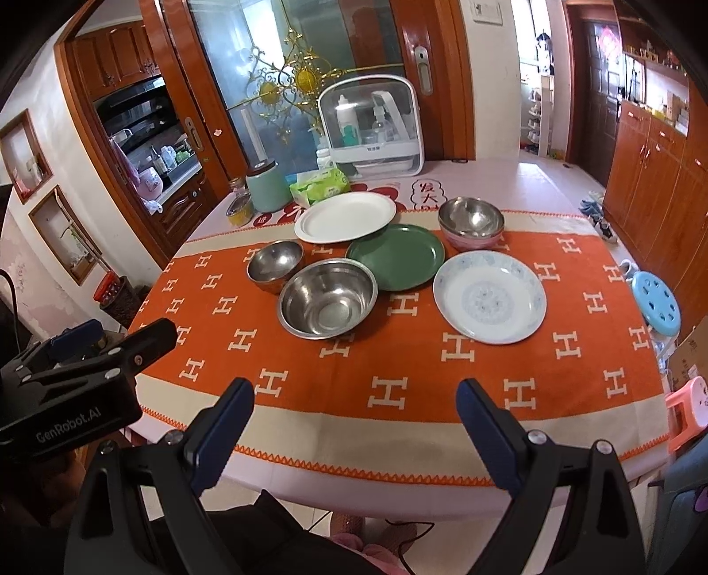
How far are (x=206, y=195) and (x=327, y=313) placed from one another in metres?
1.808

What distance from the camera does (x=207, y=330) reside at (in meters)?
0.472

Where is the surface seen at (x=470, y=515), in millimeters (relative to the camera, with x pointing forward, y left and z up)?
(216, -130, -238)

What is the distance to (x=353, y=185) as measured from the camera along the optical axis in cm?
71.9

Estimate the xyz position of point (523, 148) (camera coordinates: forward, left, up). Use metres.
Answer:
(2.429, -2.067, 1.919)

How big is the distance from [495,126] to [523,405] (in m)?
0.789

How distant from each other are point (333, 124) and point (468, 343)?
2.101 feet

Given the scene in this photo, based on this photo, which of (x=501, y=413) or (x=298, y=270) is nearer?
(x=501, y=413)

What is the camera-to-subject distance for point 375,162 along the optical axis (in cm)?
66.9

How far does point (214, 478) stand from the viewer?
7.3cm

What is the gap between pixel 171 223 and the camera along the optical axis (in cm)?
136.8

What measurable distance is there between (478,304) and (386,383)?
18.3cm

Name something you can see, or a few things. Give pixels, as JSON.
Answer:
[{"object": "blue stool", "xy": [654, 303]}]

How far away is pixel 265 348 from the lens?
41.7 cm

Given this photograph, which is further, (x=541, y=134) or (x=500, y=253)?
(x=541, y=134)

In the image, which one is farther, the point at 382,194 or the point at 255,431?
the point at 382,194

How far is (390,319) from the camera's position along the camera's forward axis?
1.332 ft

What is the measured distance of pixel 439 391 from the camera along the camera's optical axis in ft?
1.044
